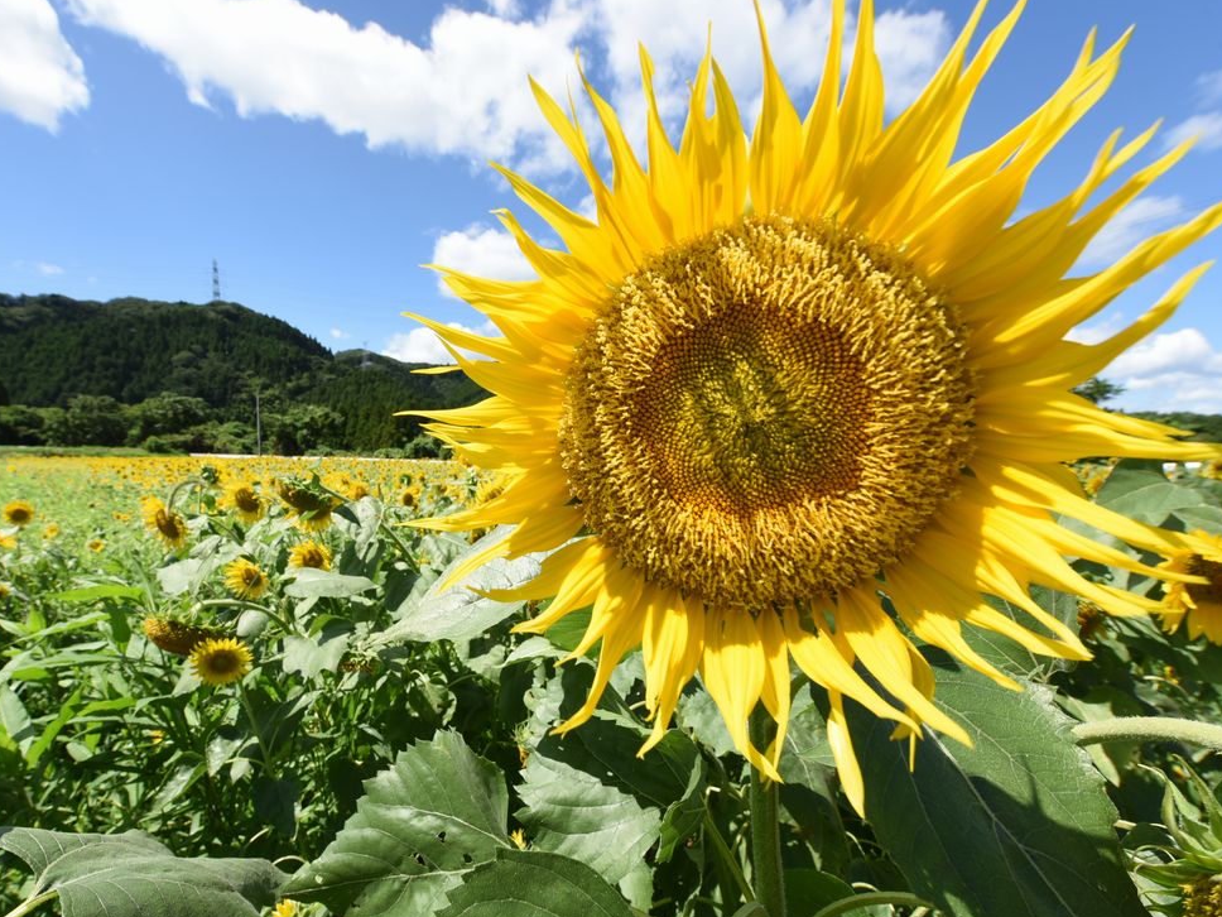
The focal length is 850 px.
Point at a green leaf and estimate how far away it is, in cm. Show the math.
Pixel: (604, 792)
Edges: (522, 824), (697, 755)
Apparent size = sqrt((697 - 522)^2 + (824 - 755)^2) = 188 px
True size ≈ 9.6 cm
Distance = focal length * true size / apparent size = 850 * 9.6 / 188 = 43.4 cm
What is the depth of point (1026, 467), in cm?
30.5
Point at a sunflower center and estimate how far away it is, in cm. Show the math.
Pixel: (769, 413)
Edges: (572, 489), (966, 335)
Apparent size = sqrt((966 - 572)^2 + (489 - 335)^2) = 423 px
True size ≈ 16.4 cm
Distance = focal length * true size / apparent size = 850 * 16.4 / 423 = 33.0 cm
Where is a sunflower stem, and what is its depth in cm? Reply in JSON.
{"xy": [769, 867], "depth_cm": 32.1}
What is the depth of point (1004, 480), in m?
0.308
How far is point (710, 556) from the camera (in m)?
0.328
